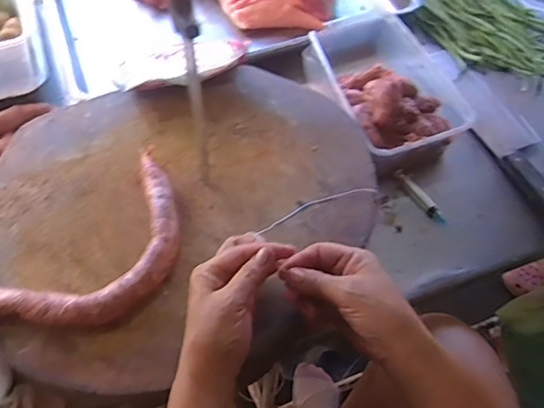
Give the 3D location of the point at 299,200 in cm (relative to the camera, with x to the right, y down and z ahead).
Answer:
(3.0, -0.4, 54.8)

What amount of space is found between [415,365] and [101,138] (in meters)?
0.43

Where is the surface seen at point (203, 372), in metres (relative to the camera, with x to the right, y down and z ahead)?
(-0.055, 0.134, 0.385)

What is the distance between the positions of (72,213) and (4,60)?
0.27 metres

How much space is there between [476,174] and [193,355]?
498 millimetres

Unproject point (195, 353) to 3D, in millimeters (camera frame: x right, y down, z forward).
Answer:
(-61, 119, 385)

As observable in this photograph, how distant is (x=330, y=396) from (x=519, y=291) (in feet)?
2.41

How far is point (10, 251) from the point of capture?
0.50m

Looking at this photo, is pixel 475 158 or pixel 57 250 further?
pixel 475 158

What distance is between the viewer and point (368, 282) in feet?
1.37

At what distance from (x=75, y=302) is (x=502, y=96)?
0.68 meters

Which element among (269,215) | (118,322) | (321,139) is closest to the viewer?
(118,322)

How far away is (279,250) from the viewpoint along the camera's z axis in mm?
426

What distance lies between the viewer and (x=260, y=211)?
53.9 centimetres

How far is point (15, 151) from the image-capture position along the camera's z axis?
1.855 ft

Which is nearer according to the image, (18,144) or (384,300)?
(384,300)

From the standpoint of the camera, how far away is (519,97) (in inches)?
31.05

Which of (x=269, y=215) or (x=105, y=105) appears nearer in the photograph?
(x=269, y=215)

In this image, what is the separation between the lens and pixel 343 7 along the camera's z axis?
94.1 cm

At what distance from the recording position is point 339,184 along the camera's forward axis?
0.56m

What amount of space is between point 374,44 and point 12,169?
1.834ft

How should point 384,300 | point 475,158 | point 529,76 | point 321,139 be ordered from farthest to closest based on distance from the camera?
point 529,76 > point 475,158 > point 321,139 > point 384,300

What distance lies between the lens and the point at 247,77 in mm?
643
